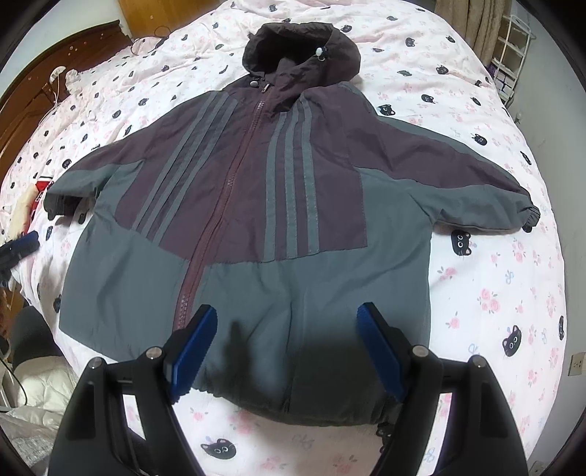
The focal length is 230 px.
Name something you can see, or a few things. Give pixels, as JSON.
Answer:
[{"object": "dark wooden headboard", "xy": [33, 106]}, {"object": "white wire shelf", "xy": [513, 55]}, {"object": "bed", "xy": [476, 121]}, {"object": "pale wall", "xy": [549, 121]}]

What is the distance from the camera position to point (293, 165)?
212 mm

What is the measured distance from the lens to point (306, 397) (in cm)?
12.5

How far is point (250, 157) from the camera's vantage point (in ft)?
0.759

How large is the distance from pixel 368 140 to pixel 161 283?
0.825 feet

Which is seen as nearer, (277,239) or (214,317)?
(214,317)

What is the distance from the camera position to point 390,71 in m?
0.322

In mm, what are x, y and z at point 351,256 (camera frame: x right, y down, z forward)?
(51, 8, 171)

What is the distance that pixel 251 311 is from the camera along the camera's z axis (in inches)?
6.00

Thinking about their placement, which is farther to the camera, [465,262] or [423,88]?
[423,88]

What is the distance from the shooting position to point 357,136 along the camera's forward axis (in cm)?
21.9

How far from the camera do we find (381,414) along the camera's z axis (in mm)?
113

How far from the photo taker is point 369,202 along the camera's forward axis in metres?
0.184

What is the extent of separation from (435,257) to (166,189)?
28.8 cm

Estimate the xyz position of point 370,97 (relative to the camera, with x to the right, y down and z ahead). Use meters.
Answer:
(0.133, -0.236, 0.284)

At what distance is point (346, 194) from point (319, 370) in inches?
5.64

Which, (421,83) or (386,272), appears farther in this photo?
(421,83)

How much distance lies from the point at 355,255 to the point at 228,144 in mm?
193
